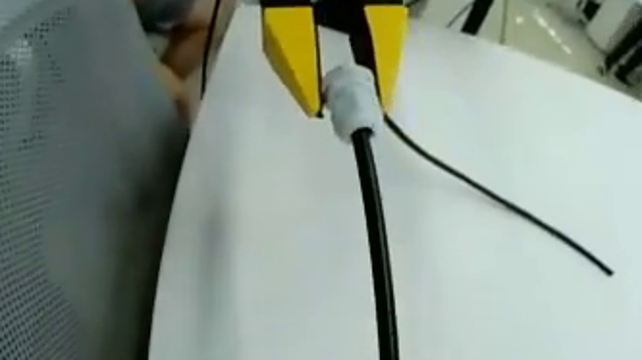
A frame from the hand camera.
**Question:** how wide would u say the gland at (346,101) is
Answer in metres.
**Answer:** 0.019 metres

**Question:** Estimate the real-world distance between the gland at (346,101) and the counter at (513,353).
A: 0.043 metres B: 0.075 metres C: 0.236 metres D: 0.133 metres
**Answer:** C

**Question:** which one closer to camera, the gland at (346,101) or the counter at (513,353)?
A: the counter B: the gland
**Answer:** B

